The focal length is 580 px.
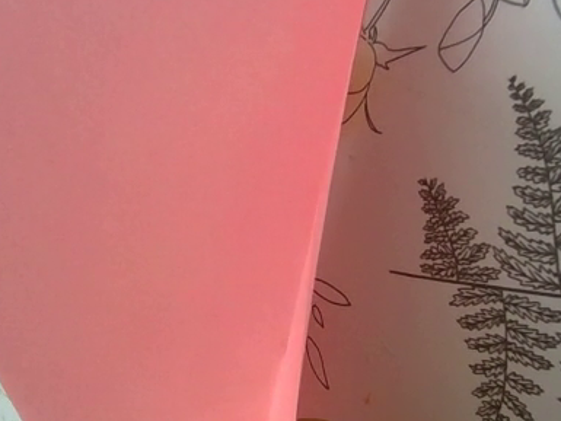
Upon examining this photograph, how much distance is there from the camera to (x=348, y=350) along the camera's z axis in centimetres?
10.2

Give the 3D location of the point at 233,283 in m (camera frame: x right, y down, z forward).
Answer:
(-0.008, 0.013, 0.104)

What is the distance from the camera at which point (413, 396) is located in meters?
0.093

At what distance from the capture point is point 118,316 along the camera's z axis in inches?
4.04

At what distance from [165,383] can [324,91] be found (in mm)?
60

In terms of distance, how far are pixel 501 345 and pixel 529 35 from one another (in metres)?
0.042

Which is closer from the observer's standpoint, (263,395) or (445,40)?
(445,40)

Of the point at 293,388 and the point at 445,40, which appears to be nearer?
the point at 445,40

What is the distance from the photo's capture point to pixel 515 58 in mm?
76

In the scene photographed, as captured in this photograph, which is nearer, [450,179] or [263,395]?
[450,179]

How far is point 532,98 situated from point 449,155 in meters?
0.014

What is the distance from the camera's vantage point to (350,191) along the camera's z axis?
0.325ft

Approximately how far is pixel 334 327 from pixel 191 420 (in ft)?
0.107

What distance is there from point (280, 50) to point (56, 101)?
0.124 ft

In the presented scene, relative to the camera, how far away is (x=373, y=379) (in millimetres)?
99

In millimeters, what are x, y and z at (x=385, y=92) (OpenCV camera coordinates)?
(17, -19, 92)

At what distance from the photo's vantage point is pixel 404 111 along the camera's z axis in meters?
0.090

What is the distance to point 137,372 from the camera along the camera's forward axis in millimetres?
105

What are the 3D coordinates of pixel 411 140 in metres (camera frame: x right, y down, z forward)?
(0.020, -0.011, 0.089)

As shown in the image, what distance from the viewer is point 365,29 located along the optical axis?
0.094 m

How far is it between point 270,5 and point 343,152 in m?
0.027
